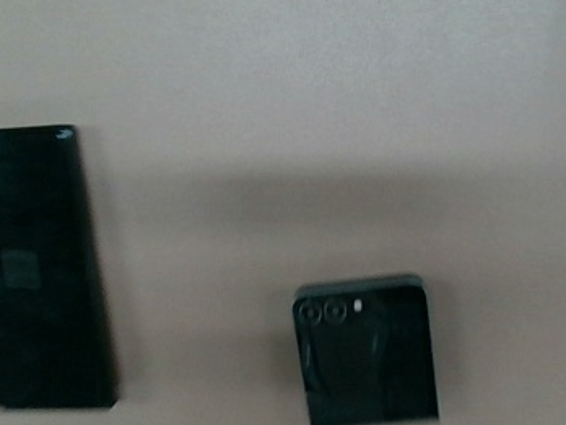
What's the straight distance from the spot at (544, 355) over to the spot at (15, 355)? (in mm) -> 293 millimeters
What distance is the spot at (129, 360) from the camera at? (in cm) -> 35.7 centimeters
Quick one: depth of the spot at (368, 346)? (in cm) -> 32.7 centimeters
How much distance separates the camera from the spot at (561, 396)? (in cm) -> 33.5 centimeters
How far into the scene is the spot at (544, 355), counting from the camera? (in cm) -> 33.2 centimeters
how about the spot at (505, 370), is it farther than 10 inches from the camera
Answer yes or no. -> yes
